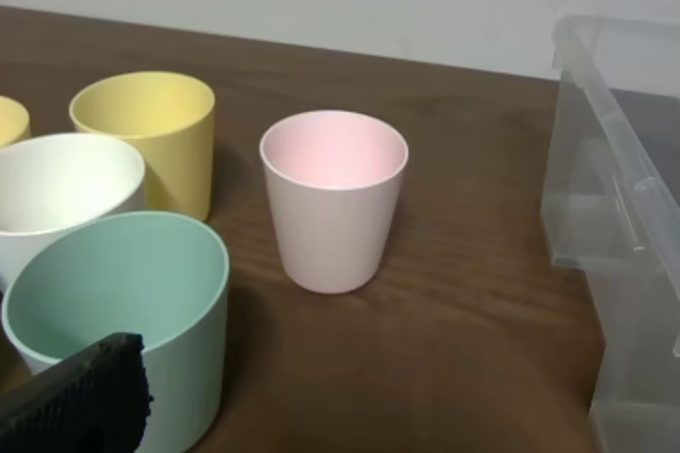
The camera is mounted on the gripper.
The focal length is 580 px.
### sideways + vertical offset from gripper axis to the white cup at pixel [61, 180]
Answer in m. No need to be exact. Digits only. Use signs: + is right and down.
[-0.18, 0.07]

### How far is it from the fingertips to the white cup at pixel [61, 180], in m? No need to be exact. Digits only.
0.27

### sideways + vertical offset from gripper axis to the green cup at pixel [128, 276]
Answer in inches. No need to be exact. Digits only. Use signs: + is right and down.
[-5, 3]

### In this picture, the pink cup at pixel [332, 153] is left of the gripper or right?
left

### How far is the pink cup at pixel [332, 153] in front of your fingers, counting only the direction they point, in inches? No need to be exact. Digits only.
9

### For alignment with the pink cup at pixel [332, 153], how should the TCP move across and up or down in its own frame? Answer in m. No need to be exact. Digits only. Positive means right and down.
[-0.05, 0.08]

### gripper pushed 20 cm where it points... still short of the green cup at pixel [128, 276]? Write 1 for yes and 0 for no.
0

